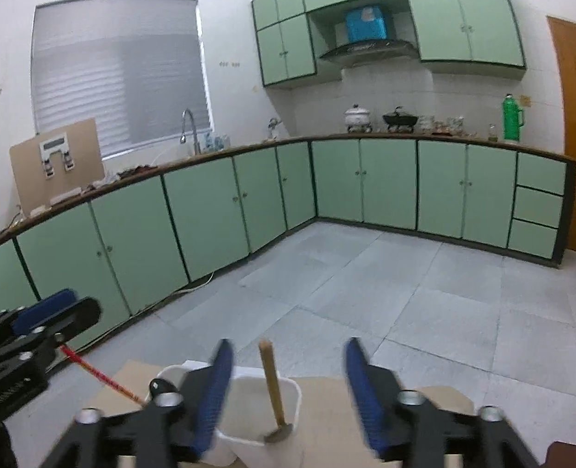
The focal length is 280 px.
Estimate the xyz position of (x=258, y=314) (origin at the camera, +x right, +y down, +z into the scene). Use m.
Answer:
(-0.149, 0.395, 1.349)

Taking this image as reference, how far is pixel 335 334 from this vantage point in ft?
3.757

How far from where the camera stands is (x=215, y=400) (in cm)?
8.4

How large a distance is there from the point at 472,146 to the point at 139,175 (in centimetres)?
196.9

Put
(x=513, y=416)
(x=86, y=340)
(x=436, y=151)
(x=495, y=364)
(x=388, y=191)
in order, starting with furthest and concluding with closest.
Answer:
1. (x=388, y=191)
2. (x=436, y=151)
3. (x=86, y=340)
4. (x=495, y=364)
5. (x=513, y=416)

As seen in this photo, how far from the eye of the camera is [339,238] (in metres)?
2.143

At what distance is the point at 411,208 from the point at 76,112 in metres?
2.436

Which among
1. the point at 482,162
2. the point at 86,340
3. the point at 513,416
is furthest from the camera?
the point at 482,162

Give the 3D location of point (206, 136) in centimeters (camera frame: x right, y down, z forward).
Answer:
(-65.4, -80.3, 214.4)

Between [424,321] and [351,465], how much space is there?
3.461 ft

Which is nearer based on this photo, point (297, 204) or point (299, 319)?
point (299, 319)

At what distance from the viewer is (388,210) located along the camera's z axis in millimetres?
2094

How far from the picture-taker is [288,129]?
2.879 m

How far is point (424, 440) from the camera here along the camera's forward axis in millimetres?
56

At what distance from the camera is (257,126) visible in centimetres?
255.2

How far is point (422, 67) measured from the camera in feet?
6.236

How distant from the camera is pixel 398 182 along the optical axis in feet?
6.434

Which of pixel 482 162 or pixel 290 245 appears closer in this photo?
pixel 482 162

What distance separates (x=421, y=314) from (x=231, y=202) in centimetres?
128.1

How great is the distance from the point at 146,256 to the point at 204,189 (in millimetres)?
508

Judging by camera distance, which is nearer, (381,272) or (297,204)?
(381,272)

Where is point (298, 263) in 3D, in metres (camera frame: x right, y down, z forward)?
(0.065, 0.189, 1.815)

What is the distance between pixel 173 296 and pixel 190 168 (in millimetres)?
771
